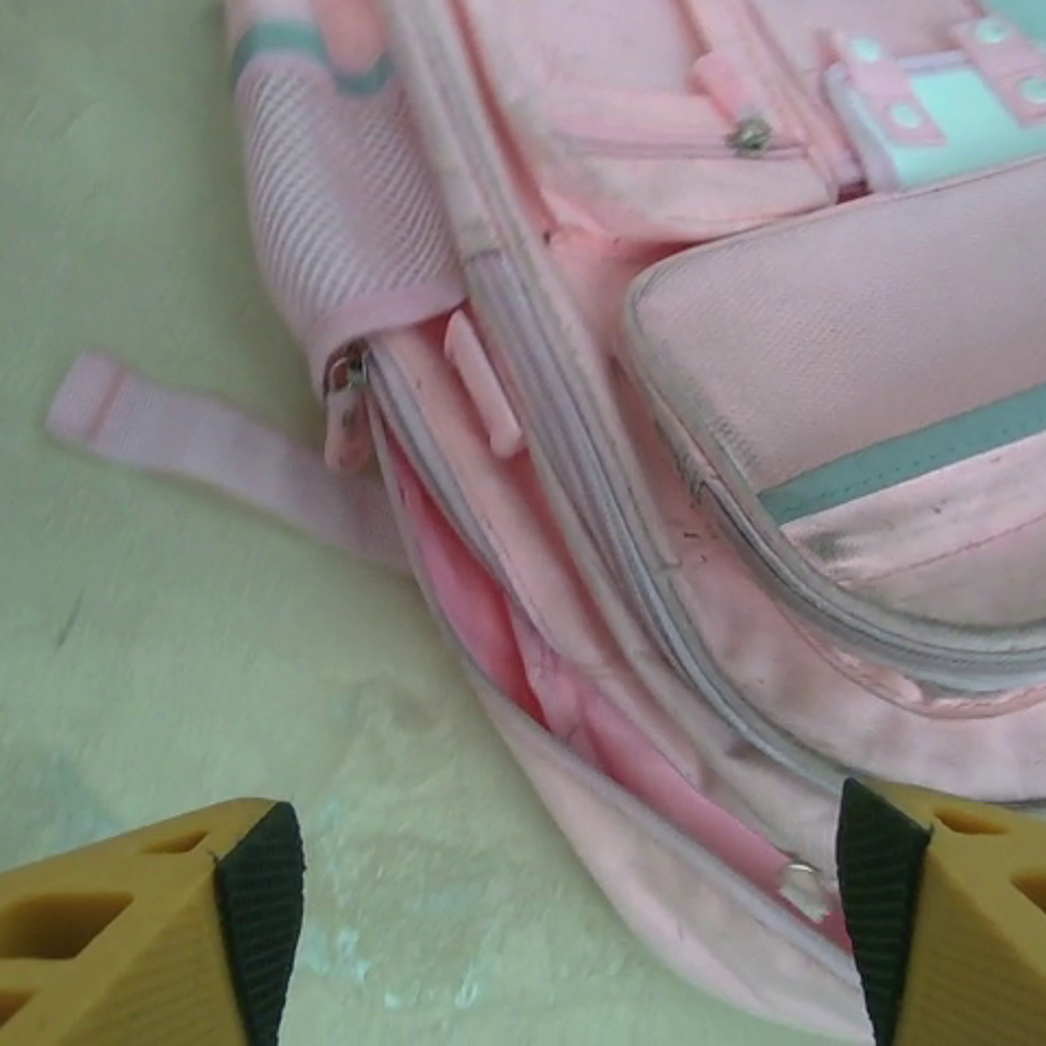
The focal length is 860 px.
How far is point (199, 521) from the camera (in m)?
0.237
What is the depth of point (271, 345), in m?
0.260
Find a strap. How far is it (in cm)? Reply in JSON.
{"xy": [136, 423], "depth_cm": 23.6}
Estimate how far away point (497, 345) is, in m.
0.201
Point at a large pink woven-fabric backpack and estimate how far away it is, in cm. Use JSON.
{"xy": [896, 532], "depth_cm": 18.2}
